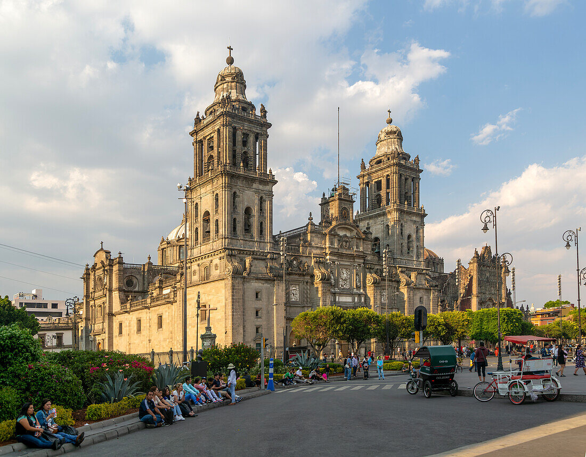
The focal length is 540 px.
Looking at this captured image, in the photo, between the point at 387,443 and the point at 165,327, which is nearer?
the point at 387,443

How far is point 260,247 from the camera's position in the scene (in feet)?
203

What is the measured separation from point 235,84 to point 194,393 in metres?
50.4

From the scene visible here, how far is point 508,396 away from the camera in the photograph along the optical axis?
19109 mm

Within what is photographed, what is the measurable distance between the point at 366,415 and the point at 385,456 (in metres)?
5.80

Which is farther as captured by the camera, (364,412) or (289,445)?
(364,412)

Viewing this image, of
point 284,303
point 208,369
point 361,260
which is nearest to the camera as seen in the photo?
point 208,369

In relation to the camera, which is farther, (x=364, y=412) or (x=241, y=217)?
(x=241, y=217)

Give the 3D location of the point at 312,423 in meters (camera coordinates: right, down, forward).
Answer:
(0.58, 5.67, 15.76)

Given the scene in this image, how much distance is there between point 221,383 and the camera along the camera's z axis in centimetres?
2503

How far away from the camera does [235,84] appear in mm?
66188

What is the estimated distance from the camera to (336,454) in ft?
38.3

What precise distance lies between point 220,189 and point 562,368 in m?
40.3

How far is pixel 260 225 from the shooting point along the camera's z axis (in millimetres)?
62969

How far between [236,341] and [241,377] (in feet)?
83.8

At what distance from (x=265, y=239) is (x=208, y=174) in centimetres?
1003

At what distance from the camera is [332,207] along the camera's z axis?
72500mm

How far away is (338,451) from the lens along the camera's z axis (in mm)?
11953

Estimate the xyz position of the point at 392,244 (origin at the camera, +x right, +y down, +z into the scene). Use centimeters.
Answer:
(1431, 230, 7825)

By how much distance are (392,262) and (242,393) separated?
171 feet

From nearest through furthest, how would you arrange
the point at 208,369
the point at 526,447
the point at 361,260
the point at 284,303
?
1. the point at 526,447
2. the point at 208,369
3. the point at 284,303
4. the point at 361,260

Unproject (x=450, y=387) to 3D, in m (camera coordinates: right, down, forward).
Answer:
(6.38, 6.41, 21.94)

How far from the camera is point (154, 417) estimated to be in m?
17.2
